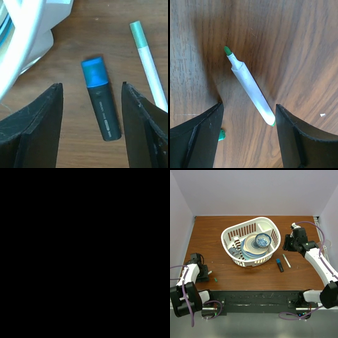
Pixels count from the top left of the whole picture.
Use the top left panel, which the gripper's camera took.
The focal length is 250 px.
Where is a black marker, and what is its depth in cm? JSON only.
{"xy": [101, 105], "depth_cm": 30.0}
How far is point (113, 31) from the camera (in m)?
0.298
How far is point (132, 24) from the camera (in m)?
0.286
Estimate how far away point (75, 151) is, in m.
0.335
